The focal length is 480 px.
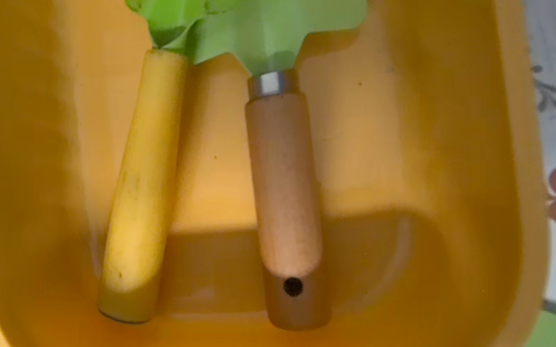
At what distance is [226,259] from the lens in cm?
20.1

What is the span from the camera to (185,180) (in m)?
0.204

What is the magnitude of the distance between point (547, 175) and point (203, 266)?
4.92 inches

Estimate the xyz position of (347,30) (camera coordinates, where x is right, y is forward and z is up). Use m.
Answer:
(0.023, 0.206, 0.052)

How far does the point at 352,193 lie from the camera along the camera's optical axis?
7.95 inches

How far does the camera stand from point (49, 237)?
0.180m

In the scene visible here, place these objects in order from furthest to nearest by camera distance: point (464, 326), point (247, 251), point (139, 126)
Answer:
point (247, 251) > point (139, 126) > point (464, 326)

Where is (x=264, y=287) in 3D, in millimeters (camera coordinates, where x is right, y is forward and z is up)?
(-7, 199, -43)

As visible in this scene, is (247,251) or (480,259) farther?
(247,251)

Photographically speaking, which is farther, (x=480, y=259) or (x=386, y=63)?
(x=386, y=63)

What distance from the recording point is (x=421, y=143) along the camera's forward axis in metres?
0.199

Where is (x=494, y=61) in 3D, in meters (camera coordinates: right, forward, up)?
(0.050, 0.142, 0.026)

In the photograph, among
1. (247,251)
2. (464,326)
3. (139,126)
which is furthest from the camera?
(247,251)

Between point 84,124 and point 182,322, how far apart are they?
0.310 feet

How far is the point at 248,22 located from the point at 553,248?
0.129 meters

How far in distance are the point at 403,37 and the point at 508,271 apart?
9.4 centimetres

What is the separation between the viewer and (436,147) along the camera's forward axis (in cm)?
19.1

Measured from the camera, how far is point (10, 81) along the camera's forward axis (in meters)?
0.167

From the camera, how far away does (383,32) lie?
0.675 ft

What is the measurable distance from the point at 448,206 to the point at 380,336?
0.154 feet

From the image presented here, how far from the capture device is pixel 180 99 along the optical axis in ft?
0.605

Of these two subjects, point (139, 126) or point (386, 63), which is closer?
point (139, 126)

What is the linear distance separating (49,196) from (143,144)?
0.155ft
